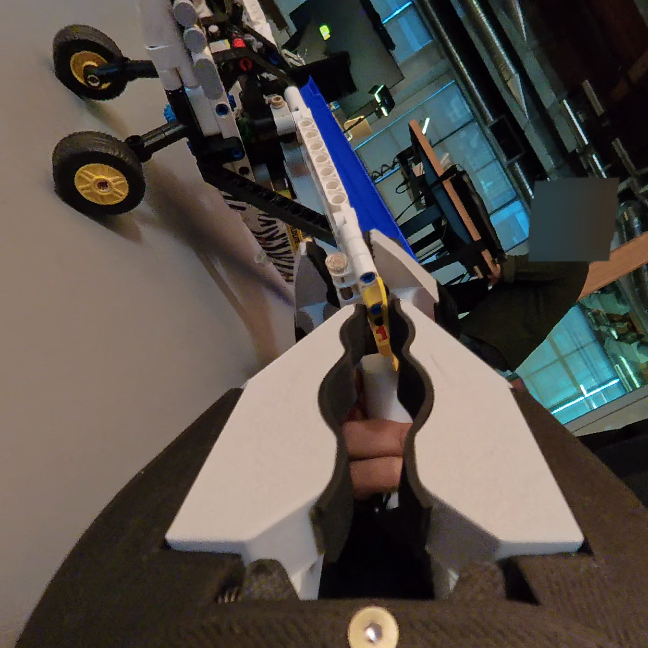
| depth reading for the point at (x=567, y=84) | 13.7 feet |
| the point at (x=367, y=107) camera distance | 13.9 feet |
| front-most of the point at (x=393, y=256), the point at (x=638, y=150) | the point at (x=393, y=256) |
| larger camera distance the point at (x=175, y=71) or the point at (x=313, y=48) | the point at (x=313, y=48) |
